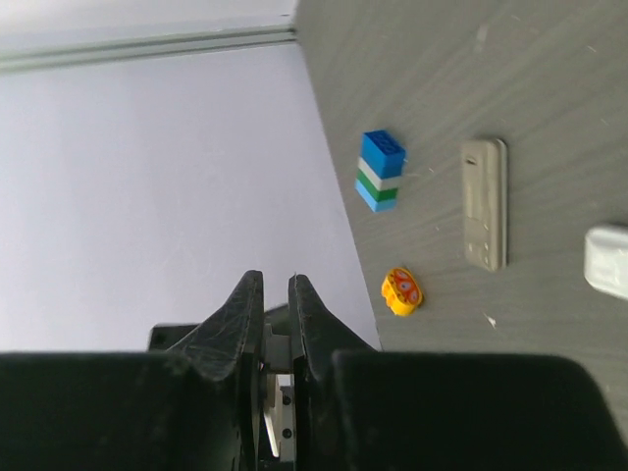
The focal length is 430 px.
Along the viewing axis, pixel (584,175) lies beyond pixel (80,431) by 314 mm.
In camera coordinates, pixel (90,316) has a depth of 721 mm.
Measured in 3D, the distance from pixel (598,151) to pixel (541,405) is 362 mm.
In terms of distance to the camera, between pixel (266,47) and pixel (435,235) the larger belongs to pixel (266,47).
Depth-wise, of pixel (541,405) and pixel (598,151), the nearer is pixel (541,405).
